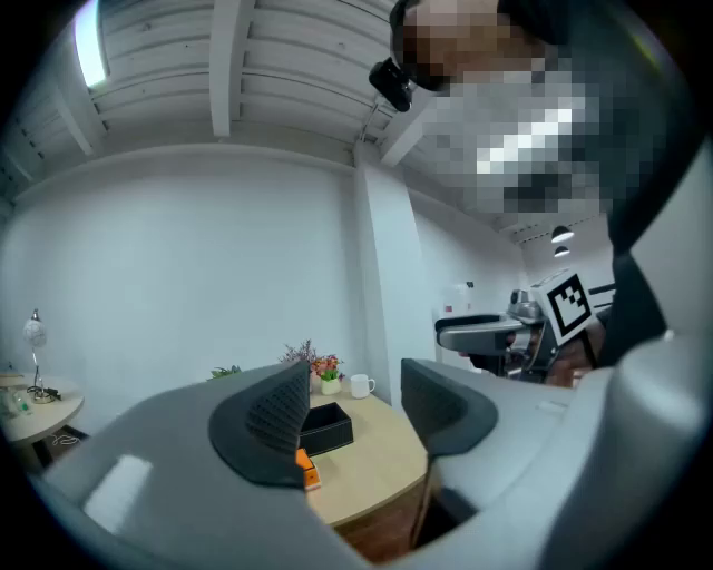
I'd like the distance from the camera to the container at 326,428. Give it in meters.
0.38
I'd like the distance from the camera to pixel 224,179. Give it in meters.
1.05
I'd like the distance from the camera to pixel 234,205. Give it in meters.
1.08
I'd like the distance from the camera to pixel 371,269. Give it in meters.
1.33
I'd like the distance from the camera to pixel 277,286. Give it in meters.
1.15
I'd like the distance from the camera to pixel 381,235. Give it in meters.
1.34
Which of pixel 328,318 and pixel 485,226 is at the front, depth-wise?
pixel 328,318
how far is the container at 326,428 from pixel 224,179 in real life
Give it in meters.
1.76
